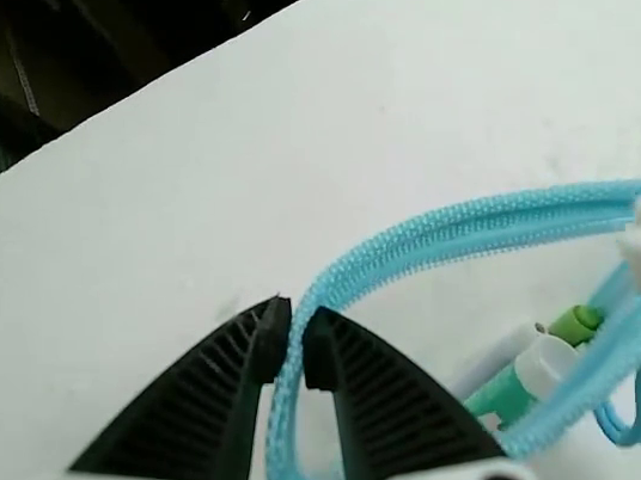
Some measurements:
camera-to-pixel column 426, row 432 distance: 90 millimetres.
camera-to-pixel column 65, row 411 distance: 375 millimetres.
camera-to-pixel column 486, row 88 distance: 377 millimetres.
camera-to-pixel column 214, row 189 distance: 409 millimetres.
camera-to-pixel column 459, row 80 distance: 385 millimetres.
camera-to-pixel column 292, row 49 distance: 441 millimetres.
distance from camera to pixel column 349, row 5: 442 millimetres.
